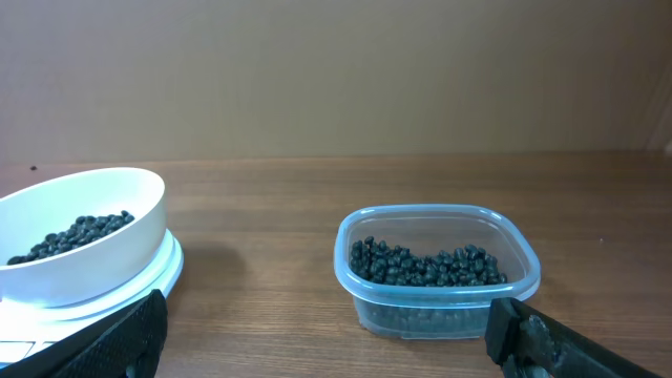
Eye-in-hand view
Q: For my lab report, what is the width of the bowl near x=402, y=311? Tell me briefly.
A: I'd say 15.4 centimeters.
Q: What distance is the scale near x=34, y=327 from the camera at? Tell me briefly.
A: The scale near x=34, y=327 sits about 29.1 centimeters away.
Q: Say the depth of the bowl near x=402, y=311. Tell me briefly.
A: About 26.7 centimeters from the camera.
